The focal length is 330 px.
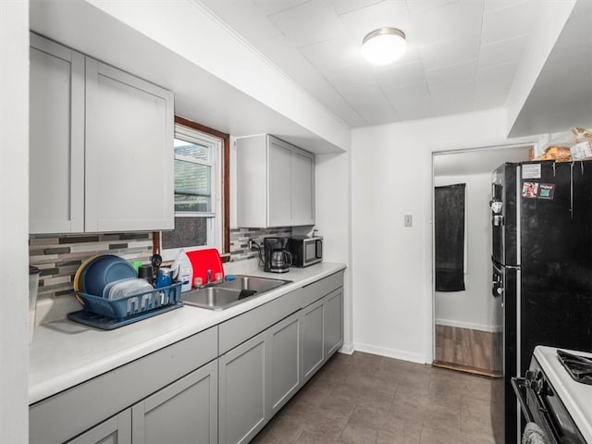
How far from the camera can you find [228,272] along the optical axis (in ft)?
8.46

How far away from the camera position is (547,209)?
5.73ft

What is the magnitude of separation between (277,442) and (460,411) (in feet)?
4.23

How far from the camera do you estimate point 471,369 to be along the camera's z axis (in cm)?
285

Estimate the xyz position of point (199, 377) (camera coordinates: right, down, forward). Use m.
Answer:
(-0.43, 0.69, 1.46)

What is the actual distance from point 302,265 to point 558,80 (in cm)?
209

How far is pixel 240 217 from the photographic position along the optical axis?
268 centimetres

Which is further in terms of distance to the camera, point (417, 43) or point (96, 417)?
point (417, 43)

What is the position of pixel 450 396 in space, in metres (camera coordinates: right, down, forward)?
(1.15, 1.30, 2.47)

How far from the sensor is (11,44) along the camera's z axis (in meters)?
0.65

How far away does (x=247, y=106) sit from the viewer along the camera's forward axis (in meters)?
1.94

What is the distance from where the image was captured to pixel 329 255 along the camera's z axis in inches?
131

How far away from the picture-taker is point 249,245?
2.85 metres

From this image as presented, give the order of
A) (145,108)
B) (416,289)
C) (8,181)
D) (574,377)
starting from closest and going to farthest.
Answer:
(8,181), (574,377), (145,108), (416,289)

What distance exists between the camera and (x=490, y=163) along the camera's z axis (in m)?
3.47

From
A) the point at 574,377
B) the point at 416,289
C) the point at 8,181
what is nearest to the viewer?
the point at 8,181

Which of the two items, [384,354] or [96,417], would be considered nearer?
[96,417]

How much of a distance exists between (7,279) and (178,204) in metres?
1.67

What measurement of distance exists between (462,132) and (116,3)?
271cm

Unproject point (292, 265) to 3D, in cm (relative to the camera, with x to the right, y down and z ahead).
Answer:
(-3, 39, 297)

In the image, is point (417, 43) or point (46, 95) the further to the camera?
point (417, 43)

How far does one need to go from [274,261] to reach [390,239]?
3.92ft

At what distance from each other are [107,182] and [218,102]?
31.4 inches
